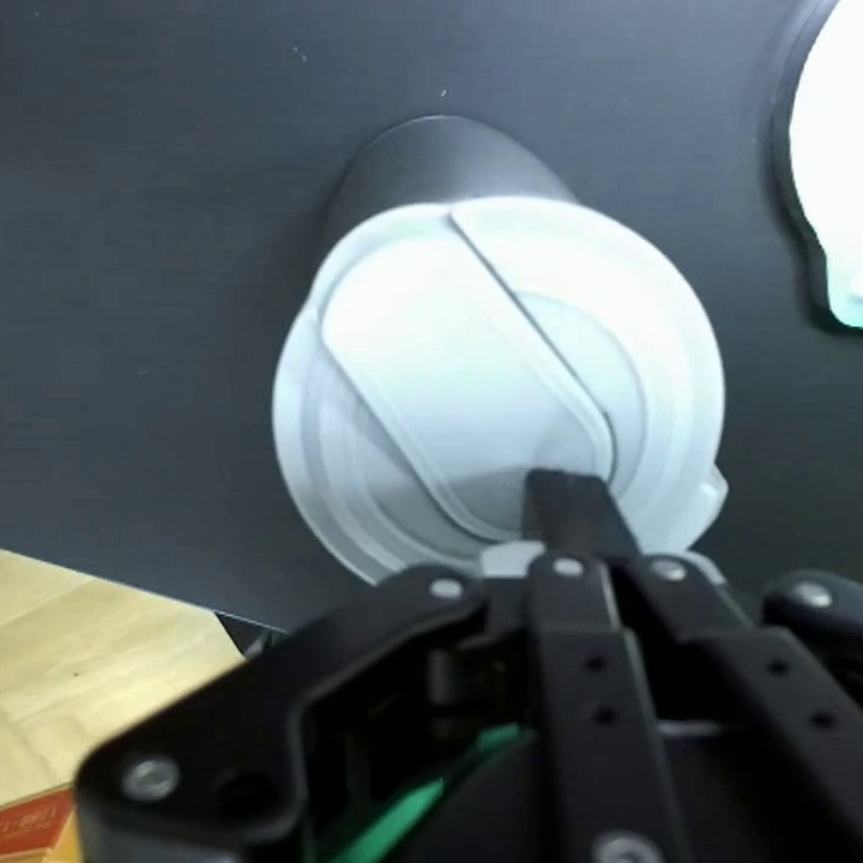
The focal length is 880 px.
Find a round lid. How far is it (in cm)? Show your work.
Position in the image: (499, 349)
Opposite edges: (274, 405), (719, 359)
Size in pixels = sqrt((719 - 274)^2 + (405 - 359)^2) = 447 px
Real size ≈ 8.6 cm
Depth = focal length * real size / size in pixels = 880 * 8.6 / 447 = 16.9 cm
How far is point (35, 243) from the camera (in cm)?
38.8
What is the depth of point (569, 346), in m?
0.162
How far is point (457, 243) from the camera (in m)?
0.154
